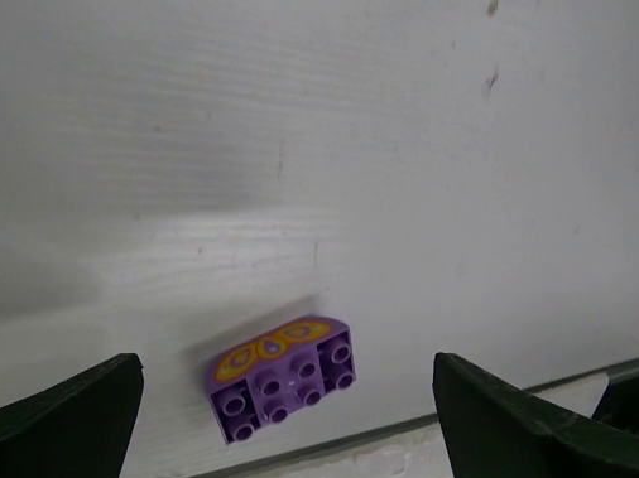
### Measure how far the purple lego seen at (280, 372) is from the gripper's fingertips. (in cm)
Roughly 4.8cm.

